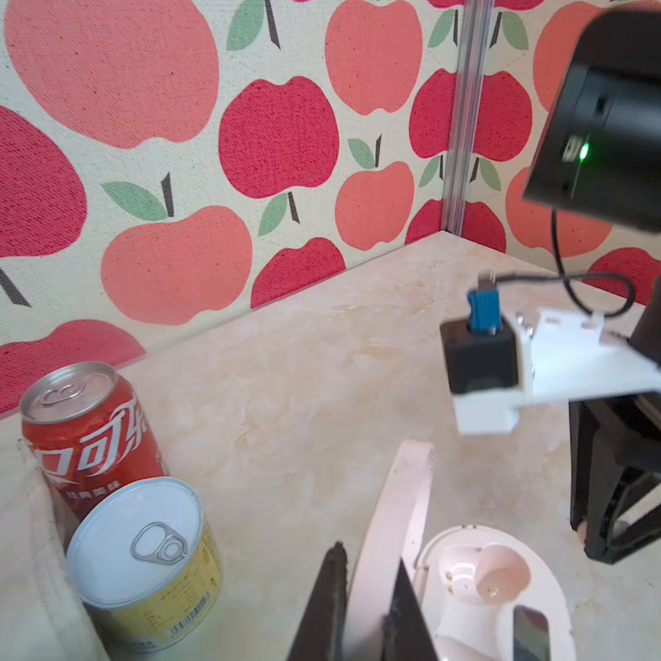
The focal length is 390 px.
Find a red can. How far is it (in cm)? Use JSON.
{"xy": [87, 433], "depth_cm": 23.8}
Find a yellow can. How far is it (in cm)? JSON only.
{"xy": [142, 555], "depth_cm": 22.6}
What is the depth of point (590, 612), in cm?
25.8
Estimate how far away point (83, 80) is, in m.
0.371
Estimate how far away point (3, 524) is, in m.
0.254
